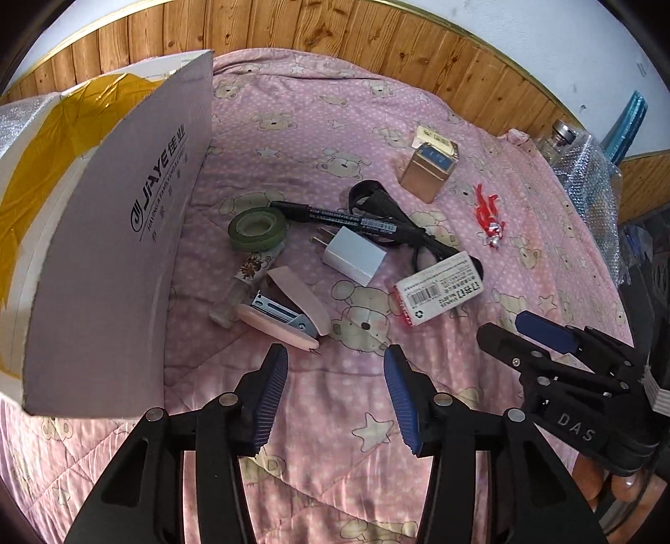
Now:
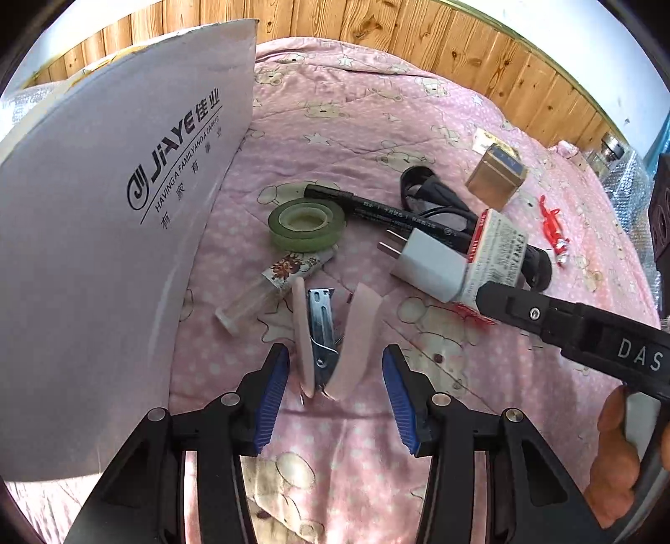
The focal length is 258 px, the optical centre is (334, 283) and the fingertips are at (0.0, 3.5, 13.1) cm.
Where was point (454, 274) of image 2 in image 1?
[374, 261]
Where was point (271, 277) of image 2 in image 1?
[243, 277]
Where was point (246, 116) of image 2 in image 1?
[207, 136]
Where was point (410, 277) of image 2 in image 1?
[336, 265]
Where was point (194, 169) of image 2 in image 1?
[170, 193]
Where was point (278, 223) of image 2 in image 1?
[235, 231]
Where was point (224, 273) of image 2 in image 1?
[198, 272]
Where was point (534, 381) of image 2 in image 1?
[458, 343]
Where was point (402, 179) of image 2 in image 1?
[350, 191]
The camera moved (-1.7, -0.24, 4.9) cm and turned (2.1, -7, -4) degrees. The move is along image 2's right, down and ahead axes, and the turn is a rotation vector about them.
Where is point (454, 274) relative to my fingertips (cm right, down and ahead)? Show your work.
In image 1: (374, 261)
Lens distortion: too large to triangulate
Estimated depth ≈ 14.5 cm
Right of the camera ≈ 7.3 cm
Down from the camera ≈ -0.5 cm
Offset = (right, down, depth) - fingertips = (7.3, -0.5, 14.5) - (0.0, 3.5, 13.1) = (7.3, -4.0, 1.4) cm
Between the fingers? no
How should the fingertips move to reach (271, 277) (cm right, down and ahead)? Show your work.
In image 1: (243, 277)
Lens distortion: small
With the camera's turn undone = (243, 277) rotated by (-2.1, 7, 4) degrees = (277, 281)
Shift in x = 277 - 271 = 6 px, too small to triangulate
Estimated depth ≈ 13.8 cm
Right of the camera = (x - centre x) · depth / focal length = (271 - 334) · 13.8 / 258 = -3.4 cm
Down from the camera = (y - centre y) · depth / focal length = (277 - 283) · 13.8 / 258 = -0.3 cm
Offset = (right, down, depth) - fingertips = (-3.4, -0.3, 13.8) - (0.0, 3.5, 13.1) = (-3.4, -3.8, 0.7) cm
Between the fingers? no
